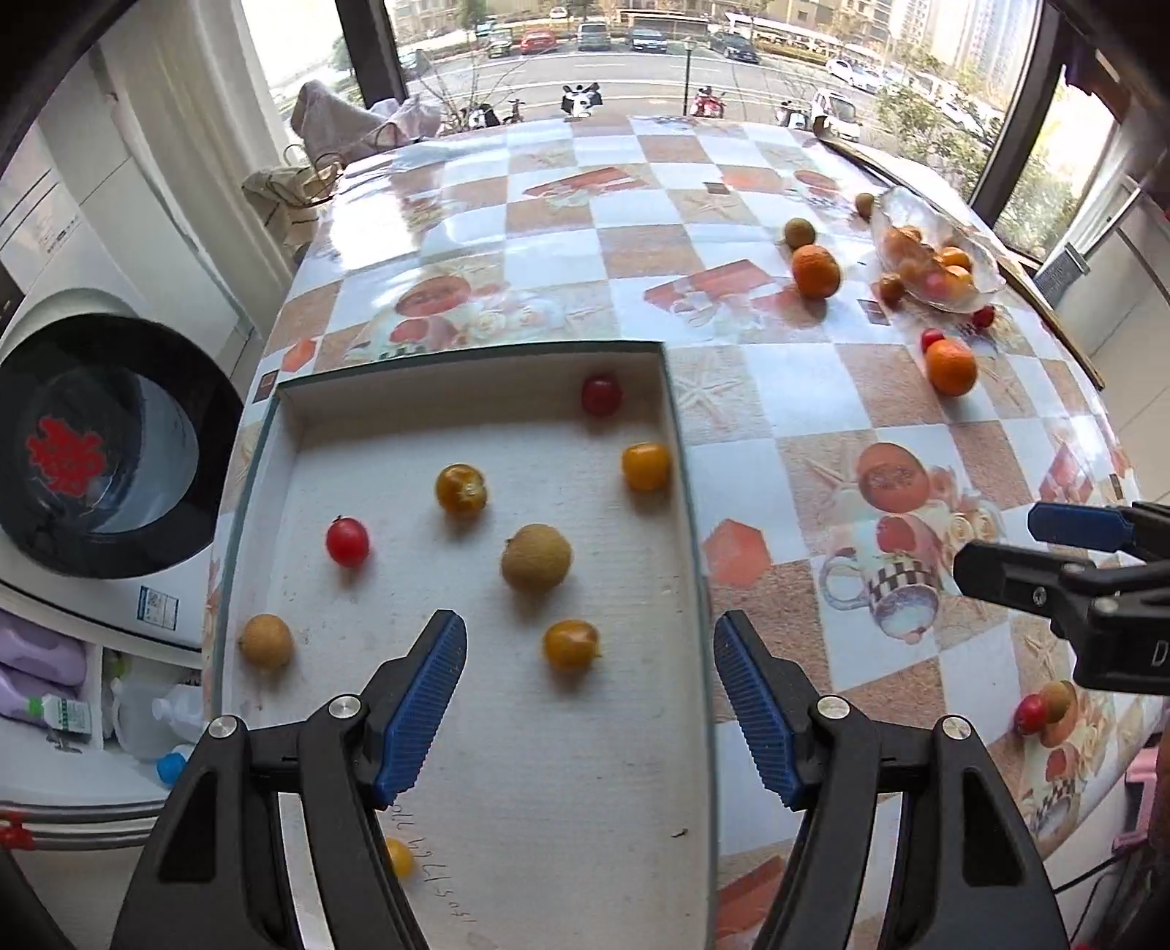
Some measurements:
Is the width of the brown fruit at (538, 559) shorter than 0.05 metres?
=> Yes
Hey, in this wrist-cam shot, is the brown fruit at (538, 559) down or up from the white tray at (558, 816)?
=> Up
